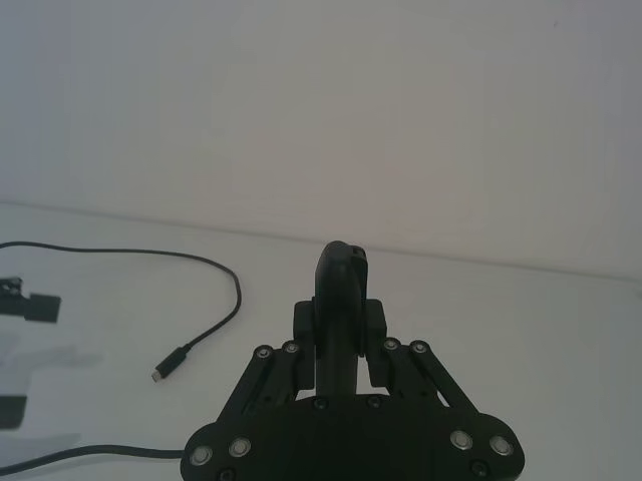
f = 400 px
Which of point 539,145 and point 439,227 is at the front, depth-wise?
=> point 539,145
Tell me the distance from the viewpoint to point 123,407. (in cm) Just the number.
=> 28.8
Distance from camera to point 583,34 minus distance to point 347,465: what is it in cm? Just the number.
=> 32.2
